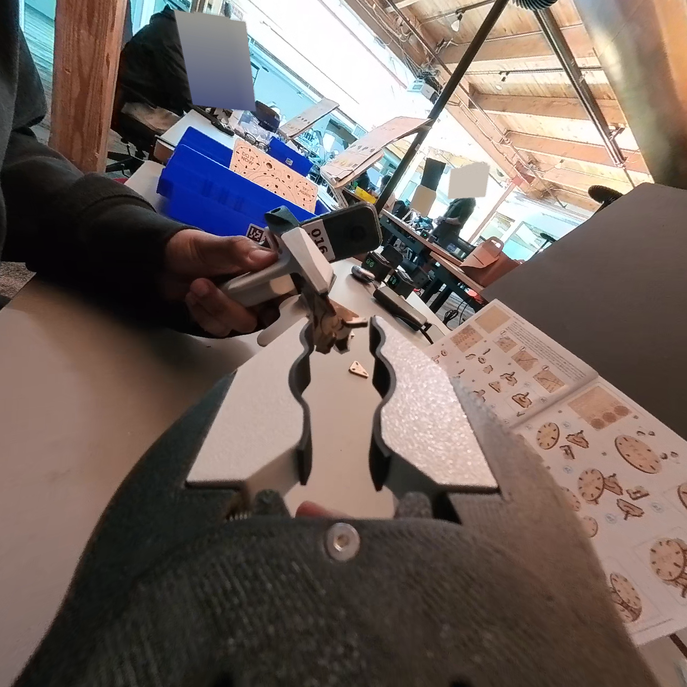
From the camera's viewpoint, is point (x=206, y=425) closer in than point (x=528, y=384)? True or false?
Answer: true
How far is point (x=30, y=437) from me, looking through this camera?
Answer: Looking through the camera, point (x=30, y=437) is about 15.0 cm away.
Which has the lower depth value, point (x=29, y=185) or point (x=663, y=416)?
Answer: In this photo, of point (x=29, y=185) and point (x=663, y=416), the one closer to the camera is point (x=29, y=185).
